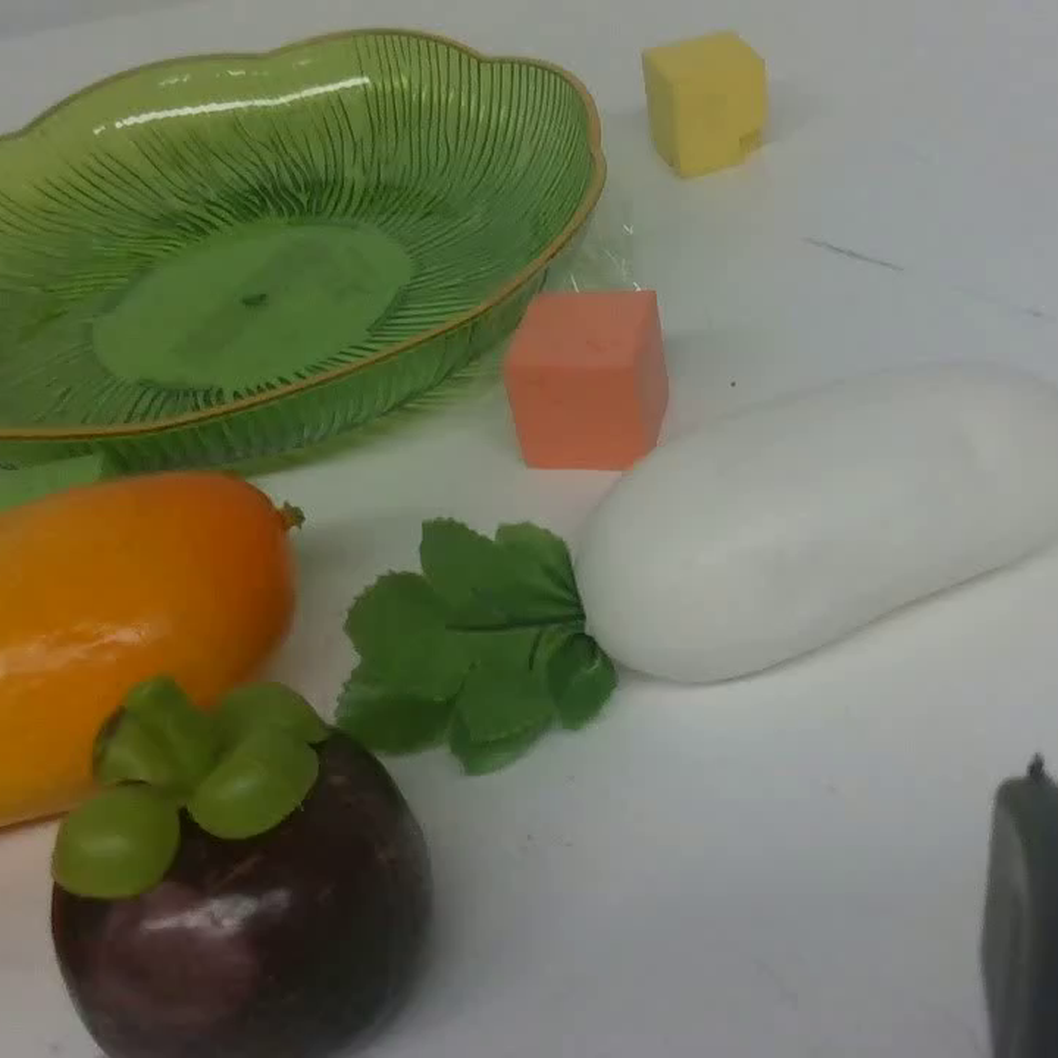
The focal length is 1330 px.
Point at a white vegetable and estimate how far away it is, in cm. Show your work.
Pixel: (838, 515)
Edge pixels: (788, 399), (878, 621)
Size in pixels = √((878 − 788)² + (621 − 399)²) = 240 px
Real size ≈ 5.5 cm
Distance from the camera = focal length × real size / size in pixels = 1330 × 5.5 / 240 = 30.5 cm
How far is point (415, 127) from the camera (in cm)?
50.6
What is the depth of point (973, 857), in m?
0.27
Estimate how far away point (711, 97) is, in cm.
47.4
